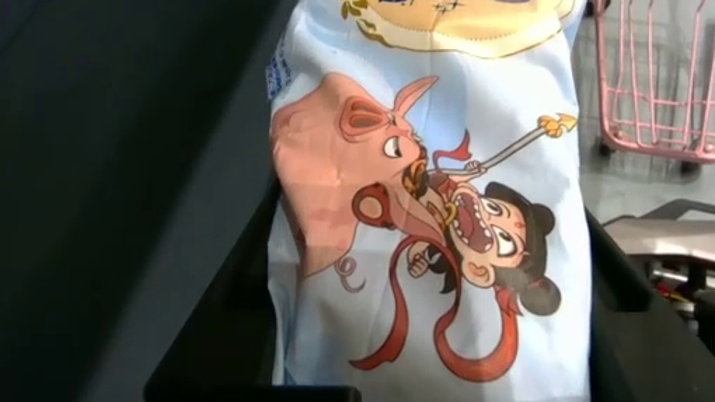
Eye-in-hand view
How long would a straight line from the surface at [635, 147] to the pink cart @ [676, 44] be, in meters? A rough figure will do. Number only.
0.40

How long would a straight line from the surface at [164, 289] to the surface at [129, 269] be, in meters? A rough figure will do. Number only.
0.02

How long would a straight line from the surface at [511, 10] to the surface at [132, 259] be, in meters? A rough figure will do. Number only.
0.19

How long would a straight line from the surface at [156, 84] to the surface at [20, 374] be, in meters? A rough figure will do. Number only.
0.15

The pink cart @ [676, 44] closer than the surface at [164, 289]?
no

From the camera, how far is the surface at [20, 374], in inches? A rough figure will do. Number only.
8

